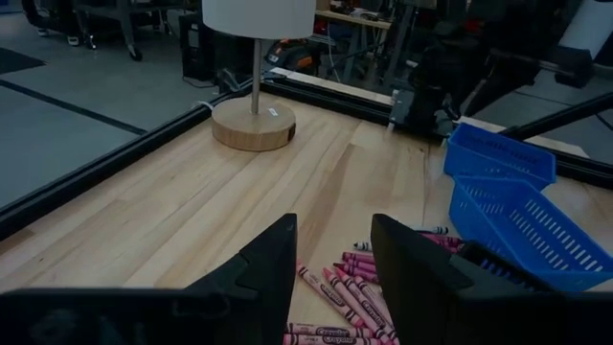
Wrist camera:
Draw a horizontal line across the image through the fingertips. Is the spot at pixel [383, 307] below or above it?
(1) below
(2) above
1
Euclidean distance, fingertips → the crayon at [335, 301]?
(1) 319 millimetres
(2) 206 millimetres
2
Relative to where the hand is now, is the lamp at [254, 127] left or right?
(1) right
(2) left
2
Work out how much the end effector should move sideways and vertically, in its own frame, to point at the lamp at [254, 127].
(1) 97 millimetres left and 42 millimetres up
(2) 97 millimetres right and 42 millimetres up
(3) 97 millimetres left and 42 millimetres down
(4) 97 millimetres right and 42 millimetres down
3
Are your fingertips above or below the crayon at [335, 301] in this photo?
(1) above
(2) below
1
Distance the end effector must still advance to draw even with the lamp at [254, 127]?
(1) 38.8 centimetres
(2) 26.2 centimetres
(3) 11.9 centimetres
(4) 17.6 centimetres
1
